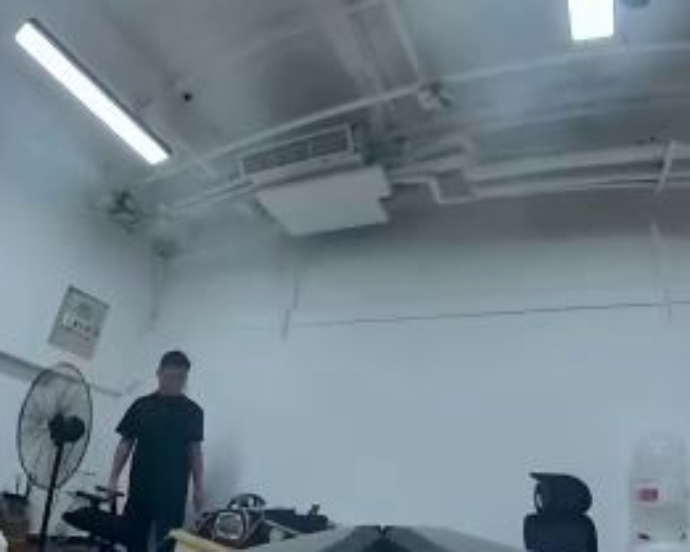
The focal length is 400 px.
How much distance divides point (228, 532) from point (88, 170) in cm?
353.3

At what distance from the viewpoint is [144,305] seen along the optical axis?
413.5cm

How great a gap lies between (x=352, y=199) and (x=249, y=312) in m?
1.385

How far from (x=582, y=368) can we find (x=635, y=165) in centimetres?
122.9

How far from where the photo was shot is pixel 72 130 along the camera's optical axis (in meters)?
3.088

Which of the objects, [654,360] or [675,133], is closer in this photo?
[654,360]

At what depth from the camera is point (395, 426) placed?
2337 mm

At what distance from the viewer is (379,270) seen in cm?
300.4

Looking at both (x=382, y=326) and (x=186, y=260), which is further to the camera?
(x=186, y=260)

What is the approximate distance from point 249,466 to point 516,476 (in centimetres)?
185.7

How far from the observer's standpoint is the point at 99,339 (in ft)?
11.911

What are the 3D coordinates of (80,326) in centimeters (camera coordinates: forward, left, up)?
(347.6, 253.2, -42.1)

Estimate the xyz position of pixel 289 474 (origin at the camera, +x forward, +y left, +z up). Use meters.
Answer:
(2.505, 0.401, -1.340)

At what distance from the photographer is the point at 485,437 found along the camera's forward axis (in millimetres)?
2050

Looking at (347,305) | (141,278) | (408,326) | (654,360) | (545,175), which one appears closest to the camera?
(654,360)

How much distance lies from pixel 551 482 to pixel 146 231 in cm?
431.0

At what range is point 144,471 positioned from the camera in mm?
2419

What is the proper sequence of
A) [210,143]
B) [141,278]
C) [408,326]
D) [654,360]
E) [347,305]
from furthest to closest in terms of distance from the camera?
[141,278] → [210,143] → [347,305] → [408,326] → [654,360]

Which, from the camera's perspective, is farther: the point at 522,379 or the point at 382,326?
the point at 382,326

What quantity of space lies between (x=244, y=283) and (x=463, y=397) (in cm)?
226.4

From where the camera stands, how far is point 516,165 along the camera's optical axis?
2.143 m

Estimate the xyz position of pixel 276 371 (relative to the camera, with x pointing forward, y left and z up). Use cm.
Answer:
(298.9, 53.6, -72.3)

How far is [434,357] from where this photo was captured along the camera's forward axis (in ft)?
8.022
